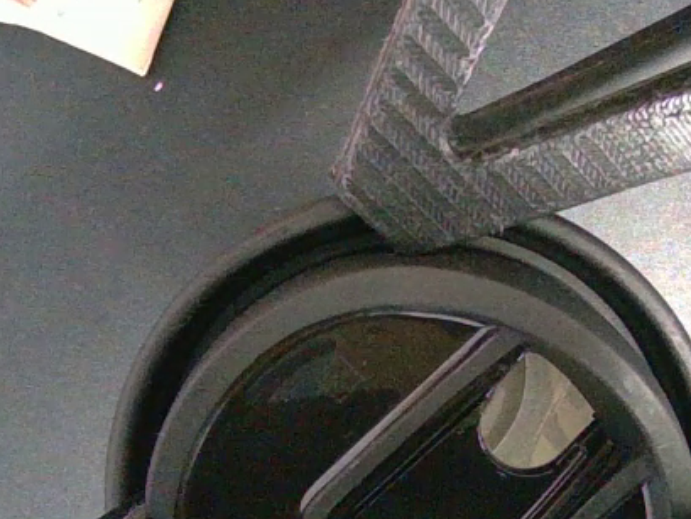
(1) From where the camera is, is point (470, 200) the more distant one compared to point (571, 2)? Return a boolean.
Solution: false
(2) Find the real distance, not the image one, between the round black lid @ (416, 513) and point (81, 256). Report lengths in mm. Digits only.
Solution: 121
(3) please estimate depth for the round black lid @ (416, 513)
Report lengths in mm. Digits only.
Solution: 84
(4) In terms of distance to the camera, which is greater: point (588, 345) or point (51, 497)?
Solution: point (51, 497)
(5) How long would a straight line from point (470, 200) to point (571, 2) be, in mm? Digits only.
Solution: 115
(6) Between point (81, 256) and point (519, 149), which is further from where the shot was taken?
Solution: point (81, 256)
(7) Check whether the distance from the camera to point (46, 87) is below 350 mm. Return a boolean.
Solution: true
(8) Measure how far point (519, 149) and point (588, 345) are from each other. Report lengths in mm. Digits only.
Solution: 22
